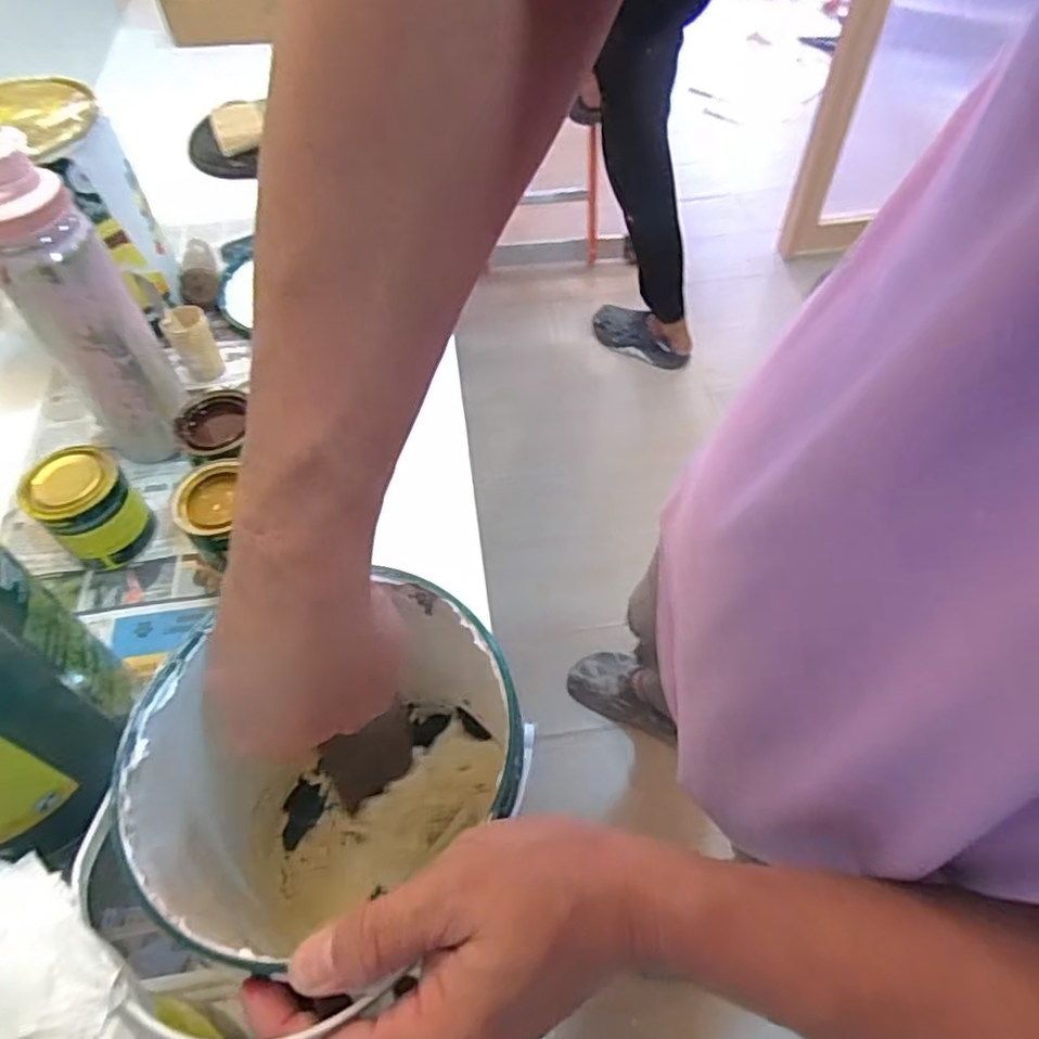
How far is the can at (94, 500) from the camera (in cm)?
60.5
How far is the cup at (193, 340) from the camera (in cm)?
73.2
